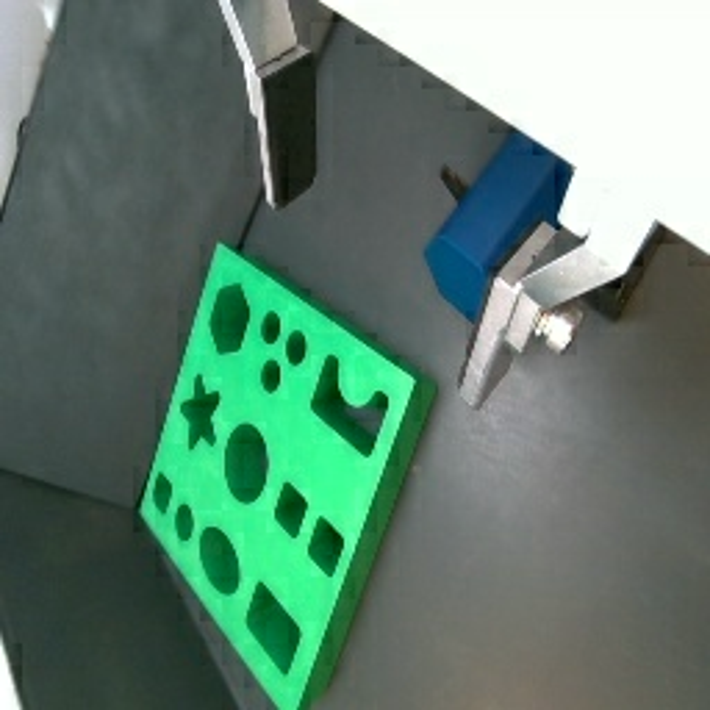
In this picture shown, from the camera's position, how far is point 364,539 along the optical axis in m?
0.333

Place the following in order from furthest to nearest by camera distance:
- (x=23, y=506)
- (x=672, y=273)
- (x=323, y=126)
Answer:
(x=23, y=506)
(x=323, y=126)
(x=672, y=273)

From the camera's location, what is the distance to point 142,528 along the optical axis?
52.0cm

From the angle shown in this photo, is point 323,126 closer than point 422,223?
No

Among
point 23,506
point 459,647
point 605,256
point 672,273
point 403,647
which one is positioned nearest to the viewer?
point 605,256

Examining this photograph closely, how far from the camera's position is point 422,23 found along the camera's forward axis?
8.2 cm

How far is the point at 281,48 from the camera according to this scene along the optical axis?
0.142m

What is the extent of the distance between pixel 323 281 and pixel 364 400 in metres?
0.123

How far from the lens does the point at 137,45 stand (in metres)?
0.400

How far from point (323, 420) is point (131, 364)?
25.9 cm

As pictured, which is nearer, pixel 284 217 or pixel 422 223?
pixel 422 223

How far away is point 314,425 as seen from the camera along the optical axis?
35.0 cm

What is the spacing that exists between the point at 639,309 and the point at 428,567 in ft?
0.676

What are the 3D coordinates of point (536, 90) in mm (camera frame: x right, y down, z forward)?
(32, -34, 72)

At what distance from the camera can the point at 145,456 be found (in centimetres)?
51.5

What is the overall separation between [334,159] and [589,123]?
0.374m

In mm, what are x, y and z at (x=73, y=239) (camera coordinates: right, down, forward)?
(-276, -90, 435)

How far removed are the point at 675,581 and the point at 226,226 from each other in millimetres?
437

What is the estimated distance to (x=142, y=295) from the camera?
0.463 meters

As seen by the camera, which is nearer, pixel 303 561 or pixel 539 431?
pixel 539 431

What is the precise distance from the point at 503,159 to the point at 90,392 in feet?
1.503

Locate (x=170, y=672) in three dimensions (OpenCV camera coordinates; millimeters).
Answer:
(-176, 235, 429)

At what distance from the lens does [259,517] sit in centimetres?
37.2
